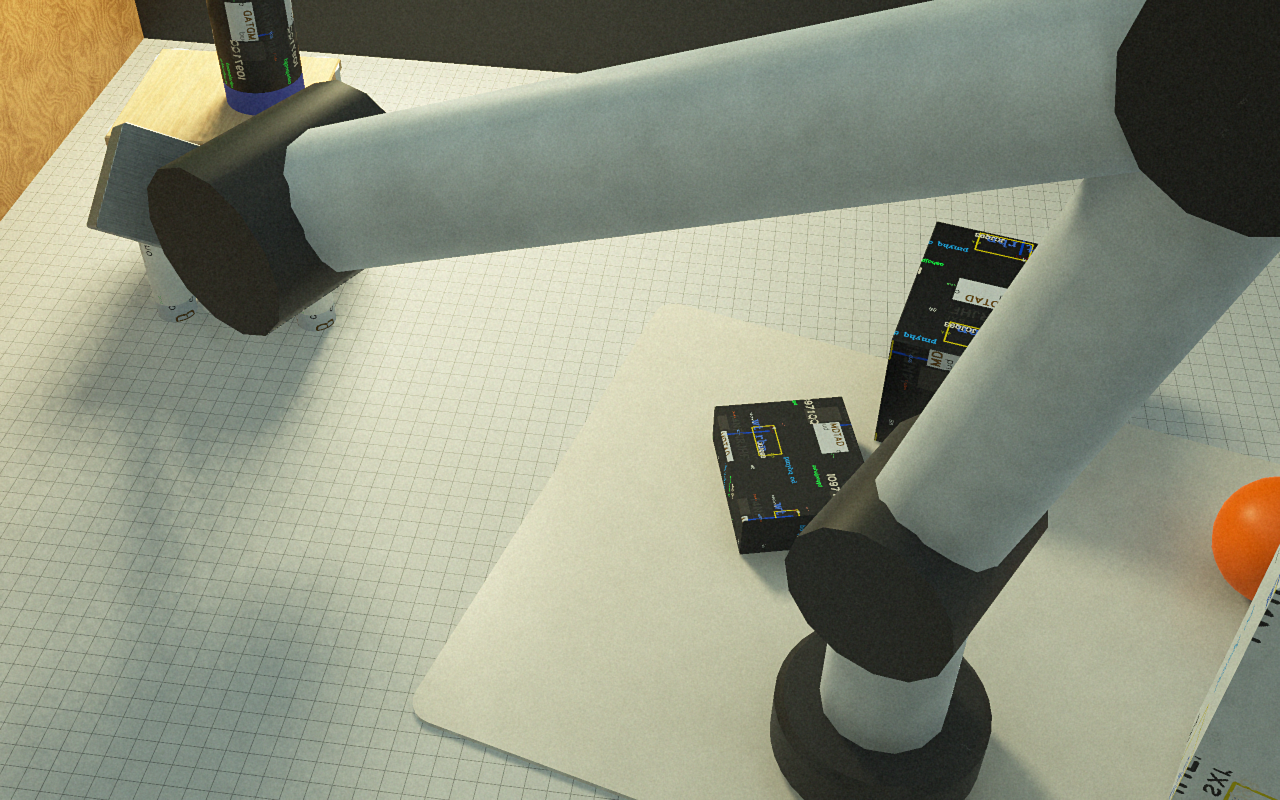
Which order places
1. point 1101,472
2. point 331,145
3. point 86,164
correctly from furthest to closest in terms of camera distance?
point 86,164 → point 1101,472 → point 331,145

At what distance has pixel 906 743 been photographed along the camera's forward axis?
25.00 inches

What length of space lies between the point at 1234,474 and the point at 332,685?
20.33 inches

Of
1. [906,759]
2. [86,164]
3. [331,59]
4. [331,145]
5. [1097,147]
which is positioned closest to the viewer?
[1097,147]

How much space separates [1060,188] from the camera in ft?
3.38

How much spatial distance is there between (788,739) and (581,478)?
0.22 m

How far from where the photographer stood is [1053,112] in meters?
0.39

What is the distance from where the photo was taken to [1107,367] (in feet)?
1.46

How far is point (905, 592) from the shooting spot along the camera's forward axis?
1.779ft

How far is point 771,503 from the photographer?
0.76 metres

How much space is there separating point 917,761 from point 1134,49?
0.37 metres

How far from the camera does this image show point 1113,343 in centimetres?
43.8

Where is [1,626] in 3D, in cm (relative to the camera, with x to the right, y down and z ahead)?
(-32.8, 11.6, 73.0)

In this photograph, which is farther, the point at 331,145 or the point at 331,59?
the point at 331,59

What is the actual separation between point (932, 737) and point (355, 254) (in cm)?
33.3

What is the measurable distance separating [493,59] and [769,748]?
0.66 m

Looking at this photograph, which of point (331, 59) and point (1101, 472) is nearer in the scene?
point (1101, 472)

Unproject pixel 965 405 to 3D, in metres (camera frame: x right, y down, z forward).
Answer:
(0.113, 0.002, 0.494)

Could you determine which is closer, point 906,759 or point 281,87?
point 906,759

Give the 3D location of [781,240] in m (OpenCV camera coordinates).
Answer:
(0.097, -0.110, 0.981)

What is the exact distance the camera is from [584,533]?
778mm

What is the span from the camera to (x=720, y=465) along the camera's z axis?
0.81 metres

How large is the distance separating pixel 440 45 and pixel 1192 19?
862 mm
